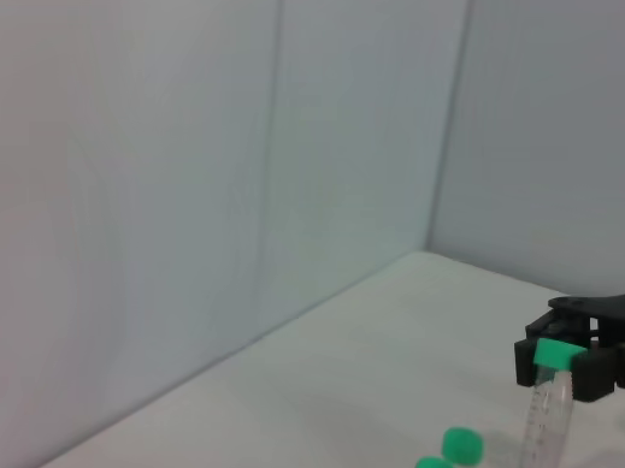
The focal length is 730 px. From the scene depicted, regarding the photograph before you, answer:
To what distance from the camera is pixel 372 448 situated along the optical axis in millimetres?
557

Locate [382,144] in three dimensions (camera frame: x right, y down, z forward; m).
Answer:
(0.074, -0.095, 0.783)

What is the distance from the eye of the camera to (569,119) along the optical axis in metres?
0.842

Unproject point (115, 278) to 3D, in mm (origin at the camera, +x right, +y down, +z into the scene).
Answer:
(-137, 31, 505)

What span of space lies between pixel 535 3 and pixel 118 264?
570mm

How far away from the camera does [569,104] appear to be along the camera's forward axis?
83.7 cm

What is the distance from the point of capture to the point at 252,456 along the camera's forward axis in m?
0.530

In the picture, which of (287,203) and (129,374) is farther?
(287,203)

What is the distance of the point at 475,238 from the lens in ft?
3.070

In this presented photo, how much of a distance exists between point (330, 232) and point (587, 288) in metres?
0.340

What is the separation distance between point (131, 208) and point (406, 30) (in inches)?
14.98

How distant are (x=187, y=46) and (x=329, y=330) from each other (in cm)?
33.5

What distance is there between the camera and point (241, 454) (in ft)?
1.744

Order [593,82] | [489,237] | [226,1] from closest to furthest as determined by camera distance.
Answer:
[226,1], [593,82], [489,237]

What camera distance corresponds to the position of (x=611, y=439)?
1.992 feet

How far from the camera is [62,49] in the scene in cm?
41.3

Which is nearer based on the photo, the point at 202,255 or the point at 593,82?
the point at 202,255

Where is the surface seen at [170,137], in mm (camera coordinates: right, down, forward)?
(-99, -67, 508)

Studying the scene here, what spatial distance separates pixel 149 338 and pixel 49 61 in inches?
9.09

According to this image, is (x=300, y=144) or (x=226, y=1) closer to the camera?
(x=226, y=1)

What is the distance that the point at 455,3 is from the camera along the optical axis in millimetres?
828

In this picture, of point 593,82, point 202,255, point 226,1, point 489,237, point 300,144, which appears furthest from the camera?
point 489,237

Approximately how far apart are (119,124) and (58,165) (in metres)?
0.051
